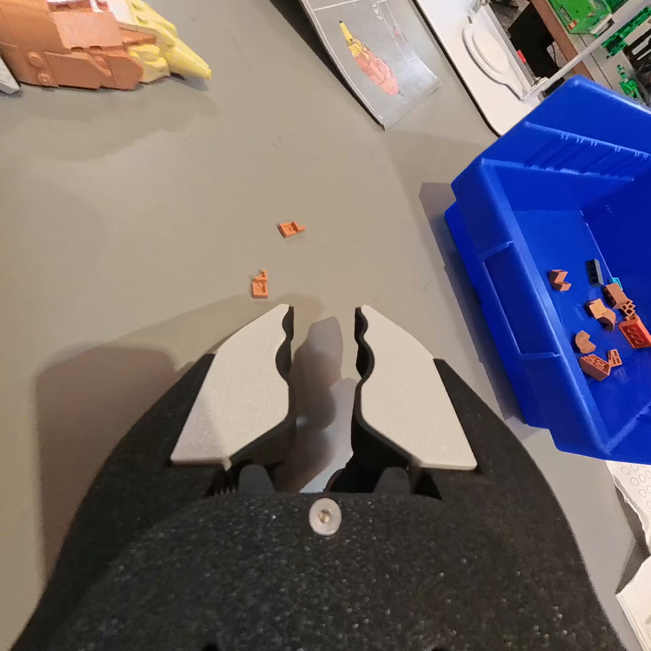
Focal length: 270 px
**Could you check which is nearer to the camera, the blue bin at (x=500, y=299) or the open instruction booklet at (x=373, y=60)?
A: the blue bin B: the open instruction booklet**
A

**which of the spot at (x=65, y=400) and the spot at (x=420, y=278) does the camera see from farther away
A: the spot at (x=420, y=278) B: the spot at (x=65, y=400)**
A

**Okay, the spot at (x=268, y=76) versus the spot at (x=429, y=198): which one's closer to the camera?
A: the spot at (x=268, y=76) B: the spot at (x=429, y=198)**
A

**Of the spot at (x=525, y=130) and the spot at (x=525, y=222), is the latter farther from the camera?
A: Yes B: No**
A

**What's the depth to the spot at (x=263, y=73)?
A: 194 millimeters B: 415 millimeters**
A

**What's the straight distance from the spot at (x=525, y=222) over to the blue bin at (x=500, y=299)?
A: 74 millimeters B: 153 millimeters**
B

